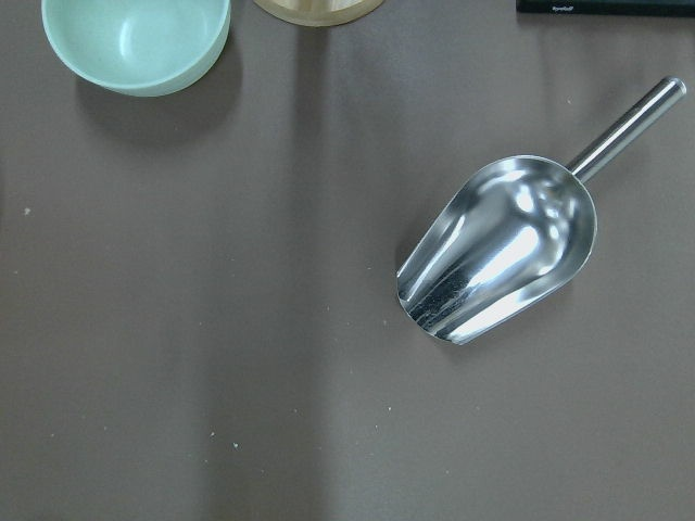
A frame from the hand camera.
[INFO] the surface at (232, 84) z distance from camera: 402 mm
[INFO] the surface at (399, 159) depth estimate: 392 mm
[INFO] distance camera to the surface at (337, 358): 378 mm
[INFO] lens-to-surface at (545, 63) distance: 395 mm
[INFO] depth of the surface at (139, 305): 387 mm
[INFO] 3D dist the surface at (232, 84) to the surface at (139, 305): 190 mm
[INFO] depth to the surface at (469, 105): 394 mm
